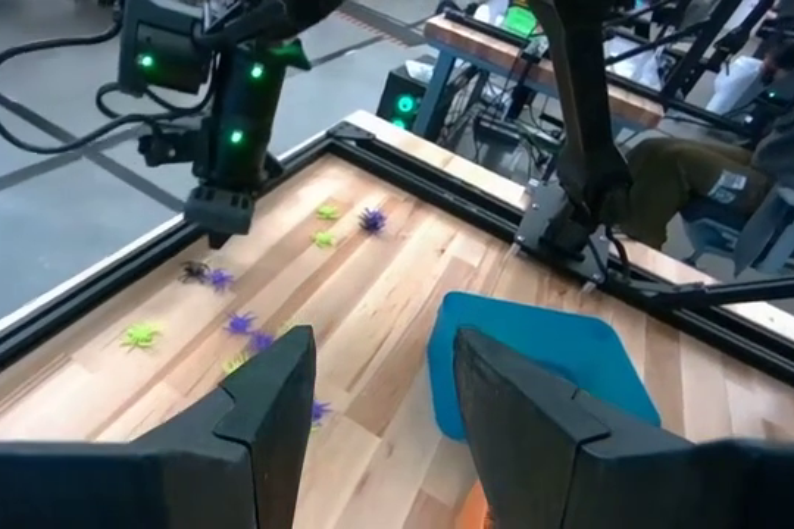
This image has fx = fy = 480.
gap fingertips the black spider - 41.7cm
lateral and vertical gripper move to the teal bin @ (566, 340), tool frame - right by 21.8cm, then down by 18.2cm
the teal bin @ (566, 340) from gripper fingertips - 44.4cm
